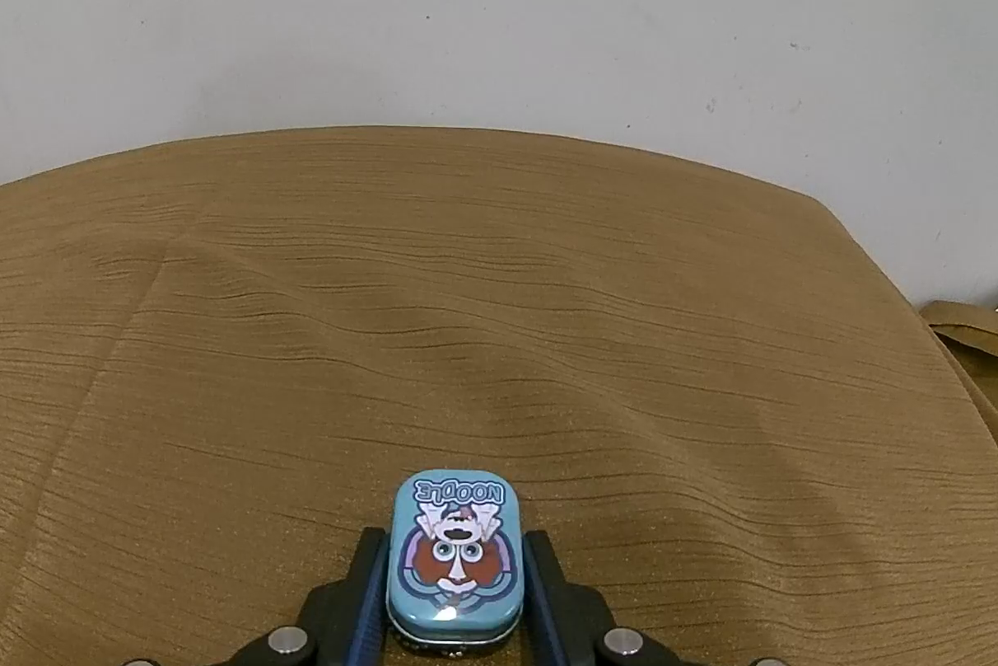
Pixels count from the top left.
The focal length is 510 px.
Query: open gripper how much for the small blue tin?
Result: about 27 mm
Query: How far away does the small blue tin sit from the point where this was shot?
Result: about 103 mm
